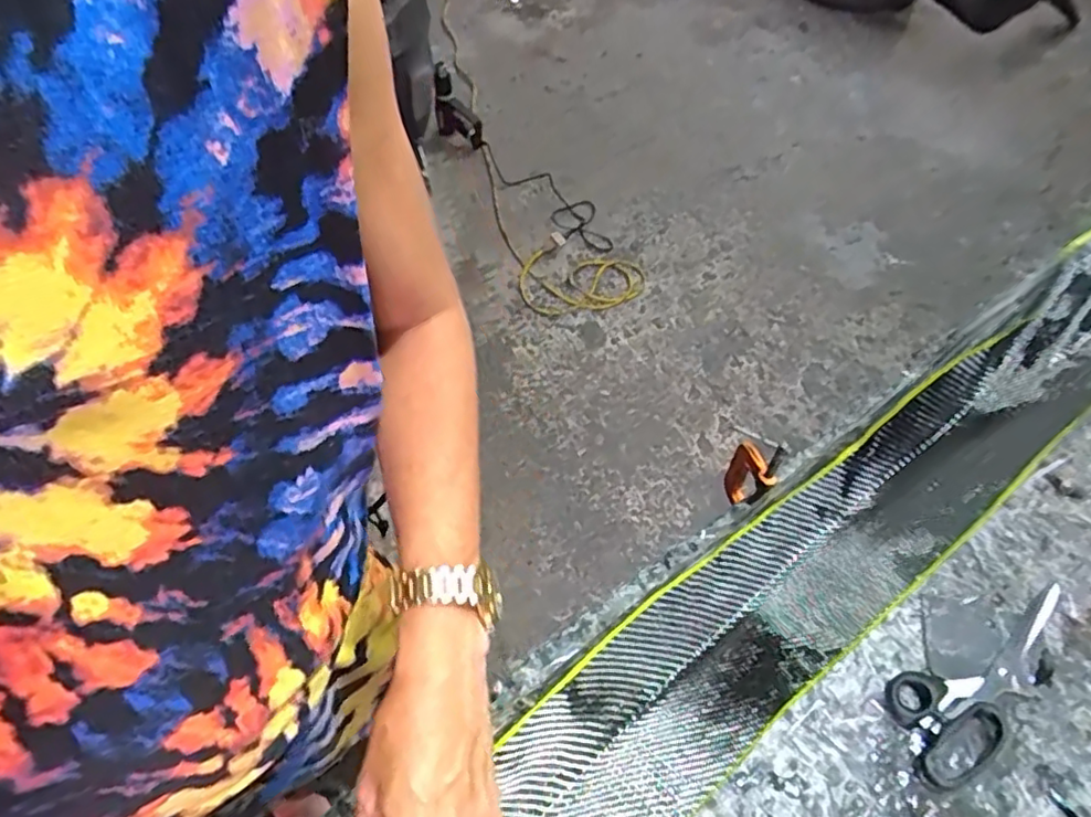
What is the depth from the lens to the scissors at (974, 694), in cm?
57.3
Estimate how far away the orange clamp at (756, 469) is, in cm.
68.7
